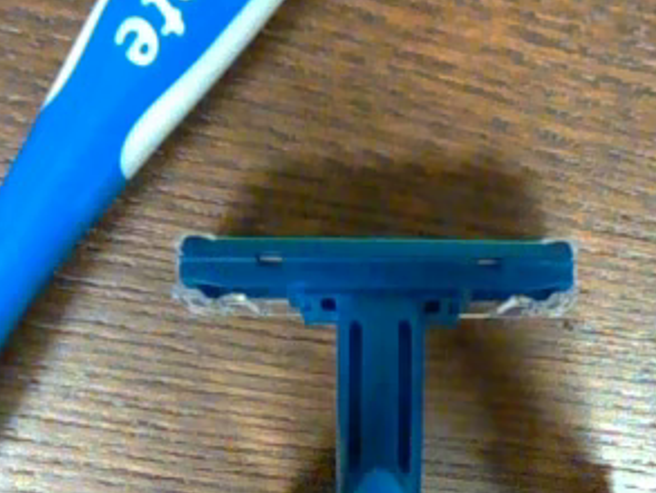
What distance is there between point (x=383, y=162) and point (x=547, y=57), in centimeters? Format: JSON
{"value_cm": 2.2}
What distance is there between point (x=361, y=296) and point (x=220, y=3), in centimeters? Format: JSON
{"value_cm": 3.1}
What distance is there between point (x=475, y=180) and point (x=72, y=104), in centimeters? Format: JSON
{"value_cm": 4.3}
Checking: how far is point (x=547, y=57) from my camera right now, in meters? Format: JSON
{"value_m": 0.081}
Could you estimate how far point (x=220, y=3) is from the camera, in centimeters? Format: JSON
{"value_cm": 7.3}
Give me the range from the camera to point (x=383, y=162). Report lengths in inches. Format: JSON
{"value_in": 3.4}
